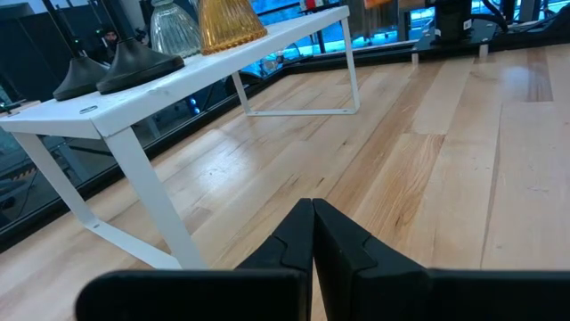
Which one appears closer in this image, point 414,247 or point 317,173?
point 414,247

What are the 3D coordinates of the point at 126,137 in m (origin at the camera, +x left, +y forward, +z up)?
(0.089, 0.160, 0.014)

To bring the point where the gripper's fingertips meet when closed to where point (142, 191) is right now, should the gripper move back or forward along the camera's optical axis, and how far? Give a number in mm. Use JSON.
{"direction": "forward", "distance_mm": 62}

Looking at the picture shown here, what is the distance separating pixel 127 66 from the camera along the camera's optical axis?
0.222 meters

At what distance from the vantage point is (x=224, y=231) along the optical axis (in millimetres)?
274

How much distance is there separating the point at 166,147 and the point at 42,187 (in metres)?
2.872

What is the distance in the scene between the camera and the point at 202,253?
0.253 meters

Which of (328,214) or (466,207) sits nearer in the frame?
(328,214)

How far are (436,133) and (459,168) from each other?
0.077 meters

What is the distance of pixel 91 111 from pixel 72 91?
5.67 inches

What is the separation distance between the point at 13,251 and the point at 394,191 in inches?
17.35

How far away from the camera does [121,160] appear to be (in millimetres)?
160

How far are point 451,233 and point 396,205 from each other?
48 millimetres

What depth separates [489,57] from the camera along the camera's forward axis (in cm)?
50.7

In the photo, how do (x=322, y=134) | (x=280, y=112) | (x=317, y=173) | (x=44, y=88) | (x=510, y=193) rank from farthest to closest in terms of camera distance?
1. (x=44, y=88)
2. (x=280, y=112)
3. (x=322, y=134)
4. (x=317, y=173)
5. (x=510, y=193)

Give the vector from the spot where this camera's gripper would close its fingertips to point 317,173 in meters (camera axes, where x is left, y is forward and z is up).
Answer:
(-0.023, 0.210, 0.008)

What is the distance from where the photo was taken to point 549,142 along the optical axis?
26.2 centimetres

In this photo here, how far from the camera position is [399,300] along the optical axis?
0.136 ft

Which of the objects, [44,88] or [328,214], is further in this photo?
[44,88]

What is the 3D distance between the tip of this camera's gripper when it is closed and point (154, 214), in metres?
0.117

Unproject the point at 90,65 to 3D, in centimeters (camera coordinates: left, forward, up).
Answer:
(19.1, 27.7, 9.5)

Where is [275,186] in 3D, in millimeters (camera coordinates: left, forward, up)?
(13, 318, -26)

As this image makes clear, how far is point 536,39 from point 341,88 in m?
0.330

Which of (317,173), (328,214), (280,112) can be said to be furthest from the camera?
(280,112)

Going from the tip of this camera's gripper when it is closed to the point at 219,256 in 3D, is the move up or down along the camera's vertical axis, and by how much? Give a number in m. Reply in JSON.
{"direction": "down", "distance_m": 0.060}

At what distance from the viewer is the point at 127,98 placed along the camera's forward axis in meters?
0.160

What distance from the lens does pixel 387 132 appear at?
358mm
